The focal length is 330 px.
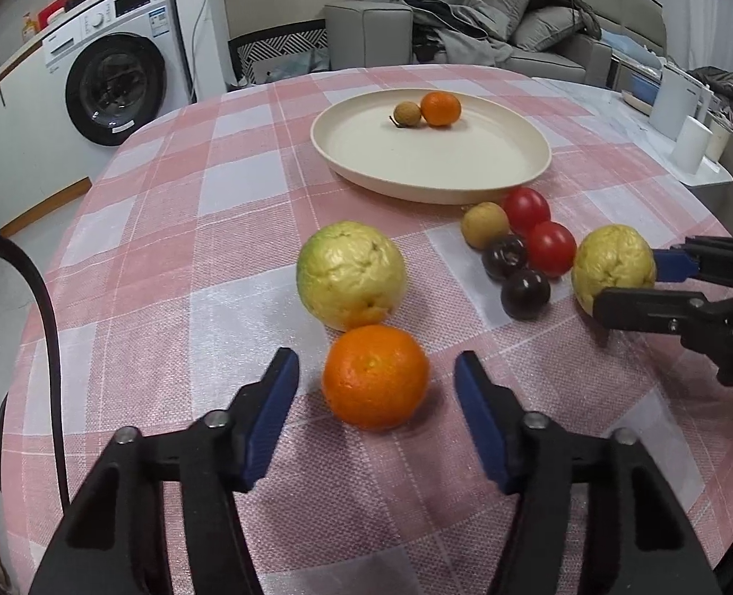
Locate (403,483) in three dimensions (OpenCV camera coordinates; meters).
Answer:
(0.014, 0.073, 0.113)

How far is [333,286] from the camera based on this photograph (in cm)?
12.2

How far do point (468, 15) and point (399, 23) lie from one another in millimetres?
421

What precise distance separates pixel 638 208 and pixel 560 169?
84 millimetres

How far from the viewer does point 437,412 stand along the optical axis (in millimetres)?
130

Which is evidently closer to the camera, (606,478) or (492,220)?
(606,478)

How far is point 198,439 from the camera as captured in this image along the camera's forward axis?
0.222 feet

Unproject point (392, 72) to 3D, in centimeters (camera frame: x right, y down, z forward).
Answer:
(3.9, -34.9, 41.9)

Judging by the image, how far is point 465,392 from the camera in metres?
0.105

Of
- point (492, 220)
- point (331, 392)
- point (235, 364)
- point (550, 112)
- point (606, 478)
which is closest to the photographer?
point (606, 478)

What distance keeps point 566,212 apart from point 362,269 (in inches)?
6.95

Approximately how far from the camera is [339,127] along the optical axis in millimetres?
266

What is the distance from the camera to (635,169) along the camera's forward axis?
0.816ft

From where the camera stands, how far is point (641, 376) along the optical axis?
4.90 inches

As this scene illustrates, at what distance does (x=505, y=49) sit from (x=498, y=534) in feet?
4.976

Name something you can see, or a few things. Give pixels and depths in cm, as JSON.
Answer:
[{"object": "loose orange", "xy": [376, 376], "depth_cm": 10.9}, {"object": "brown longan", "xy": [406, 113], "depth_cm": 26.3}]

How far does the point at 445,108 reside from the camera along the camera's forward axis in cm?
25.5

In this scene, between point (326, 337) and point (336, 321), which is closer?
point (336, 321)
